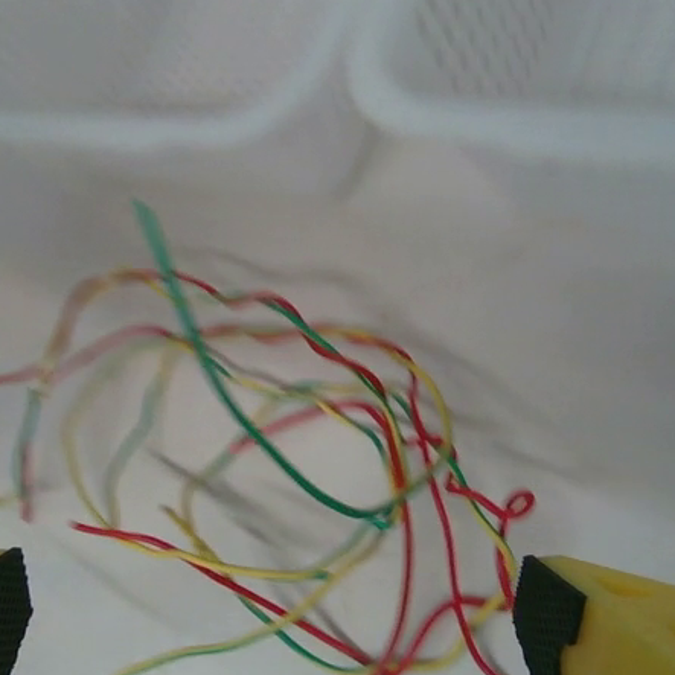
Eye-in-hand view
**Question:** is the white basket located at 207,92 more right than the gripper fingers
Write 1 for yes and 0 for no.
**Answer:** 0

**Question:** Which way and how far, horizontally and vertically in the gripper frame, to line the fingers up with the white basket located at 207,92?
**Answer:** 40 millimetres left; 57 millimetres up

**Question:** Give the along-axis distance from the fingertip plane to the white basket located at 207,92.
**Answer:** 342 millimetres

